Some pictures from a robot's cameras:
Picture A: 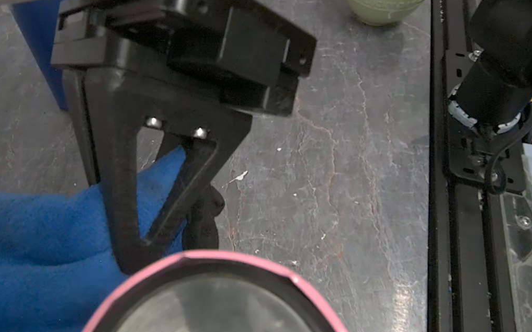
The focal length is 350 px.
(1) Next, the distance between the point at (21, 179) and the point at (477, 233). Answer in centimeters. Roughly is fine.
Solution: My estimate is 48 cm.
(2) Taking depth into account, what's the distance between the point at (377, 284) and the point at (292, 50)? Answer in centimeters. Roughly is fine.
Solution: Looks like 27 cm.
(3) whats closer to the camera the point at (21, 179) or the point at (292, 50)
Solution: It's the point at (292, 50).
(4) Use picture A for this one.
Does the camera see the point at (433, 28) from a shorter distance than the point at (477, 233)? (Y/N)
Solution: N.
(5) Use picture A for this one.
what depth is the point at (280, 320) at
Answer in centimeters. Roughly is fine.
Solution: Its depth is about 7 cm.
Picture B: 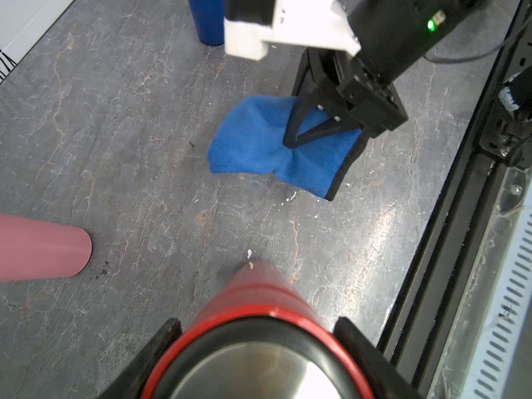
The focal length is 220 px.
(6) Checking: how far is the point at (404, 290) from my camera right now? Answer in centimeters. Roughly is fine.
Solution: 30 cm.
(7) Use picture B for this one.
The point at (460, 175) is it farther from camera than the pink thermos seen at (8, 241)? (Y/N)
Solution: Y.
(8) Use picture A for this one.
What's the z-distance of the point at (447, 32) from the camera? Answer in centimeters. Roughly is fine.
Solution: Roughly 55 cm from the viewpoint.
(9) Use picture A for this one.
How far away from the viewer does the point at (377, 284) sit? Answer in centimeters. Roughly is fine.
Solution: The camera is 33 cm from the point at (377, 284).
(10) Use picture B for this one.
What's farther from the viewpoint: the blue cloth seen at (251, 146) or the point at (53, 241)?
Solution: It's the point at (53, 241).
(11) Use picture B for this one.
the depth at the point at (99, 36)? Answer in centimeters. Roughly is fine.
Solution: 39 cm or so.
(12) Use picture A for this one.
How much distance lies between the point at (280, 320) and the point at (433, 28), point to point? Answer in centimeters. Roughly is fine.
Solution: The distance is about 58 cm.
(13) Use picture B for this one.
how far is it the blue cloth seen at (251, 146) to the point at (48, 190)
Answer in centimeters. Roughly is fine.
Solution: Roughly 34 cm in a straight line.
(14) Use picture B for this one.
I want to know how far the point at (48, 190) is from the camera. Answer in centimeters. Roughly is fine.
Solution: 33 cm or so.
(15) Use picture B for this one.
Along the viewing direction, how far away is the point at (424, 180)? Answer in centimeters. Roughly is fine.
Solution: 33 cm from the camera.
